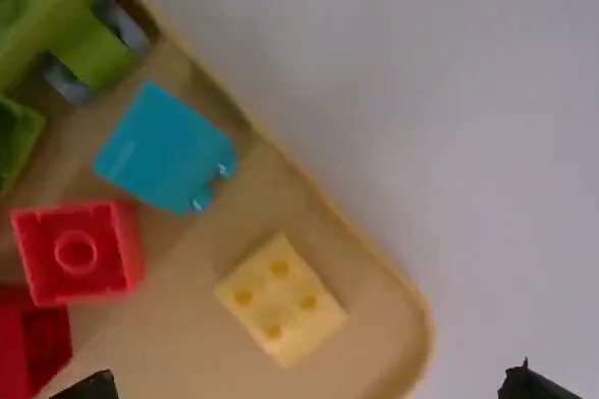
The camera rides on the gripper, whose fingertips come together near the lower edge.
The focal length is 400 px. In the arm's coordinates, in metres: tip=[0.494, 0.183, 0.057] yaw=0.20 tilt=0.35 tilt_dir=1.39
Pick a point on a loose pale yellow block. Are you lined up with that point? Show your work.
Loose pale yellow block: pixel (281, 300)
Where the gripper would land: (291, 320)
Gap right in the image: about -0.004 m
Gap up in the image: about 0.008 m
Image right, in the arm's axes = (cos(yaw), sin(yaw)) = (cos(0.20), sin(0.20)) = (0.980, 0.199)
Image up, in the arm's axes = (-sin(yaw), cos(yaw)) = (-0.199, 0.980)
Move = gap right * image right + gap up * image up = -0.004 * (0.980, 0.199) + 0.008 * (-0.199, 0.980) = (-0.006, 0.007) m
Target = tip + move = (0.494, 0.183) + (-0.006, 0.007) = (0.488, 0.190) m
Distance to move = sqrt((-0.006)^2 + 0.007^2) = 0.009 m
Lined up (within 0.02 m)? 0.009 < 0.02, so yes
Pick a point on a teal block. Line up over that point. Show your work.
Teal block: pixel (164, 149)
Where the gripper would land: (291, 320)
Gap right in the image: about -0.040 m
Gap up in the image: about 0.062 m
Image right, in the arm's axes = (cos(yaw), sin(yaw)) = (cos(0.20), sin(0.20)) = (0.980, 0.199)
Image up, in the arm's axes = (-sin(yaw), cos(yaw)) = (-0.199, 0.980)
Move = gap right * image right + gap up * image up = -0.040 * (0.980, 0.199) + 0.062 * (-0.199, 0.980) = (-0.052, 0.053) m
Target = tip + move = (0.494, 0.183) + (-0.052, 0.053) = (0.442, 0.236) m
Distance to move = sqrt((-0.052)^2 + 0.053^2) = 0.074 m
Lined up before the move (within 0.02 m)? 0.074 >= 0.02, so no
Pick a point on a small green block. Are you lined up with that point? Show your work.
Small green block: pixel (5, 153)
Where the gripper would land: (291, 320)
Gap right in the image: about -0.097 m
Gap up in the image: about 0.062 m
Image right, in the arm's axes = (cos(yaw), sin(yaw)) = (cos(0.20), sin(0.20)) = (0.980, 0.199)
Image up, in the arm's axes = (-sin(yaw), cos(yaw)) = (-0.199, 0.980)
Move = gap right * image right + gap up * image up = -0.097 * (0.980, 0.199) + 0.062 * (-0.199, 0.980) = (-0.107, 0.041) m
Target = tip + move = (0.494, 0.183) + (-0.107, 0.041) = (0.387, 0.224) m
Distance to move = sqrt((-0.107)^2 + 0.041^2) = 0.115 m
Lined up (within 0.02 m)? 0.115 >= 0.02, so no
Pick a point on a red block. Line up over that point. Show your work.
Red block: pixel (76, 254)
Where the gripper would land: (291, 320)
Gap right in the image: about -0.073 m
Gap up in the image: about 0.028 m
Image right, in the arm's axes = (cos(yaw), sin(yaw)) = (cos(0.20), sin(0.20)) = (0.980, 0.199)
Image up, in the arm's axes = (-sin(yaw), cos(yaw)) = (-0.199, 0.980)
Move = gap right * image right + gap up * image up = -0.073 * (0.980, 0.199) + 0.028 * (-0.199, 0.980) = (-0.077, 0.013) m
Target = tip + move = (0.494, 0.183) + (-0.077, 0.013) = (0.417, 0.196) m
Distance to move = sqrt((-0.077)^2 + 0.013^2) = 0.078 m
Lined up before the move (within 0.02 m)? 0.078 >= 0.02, so no
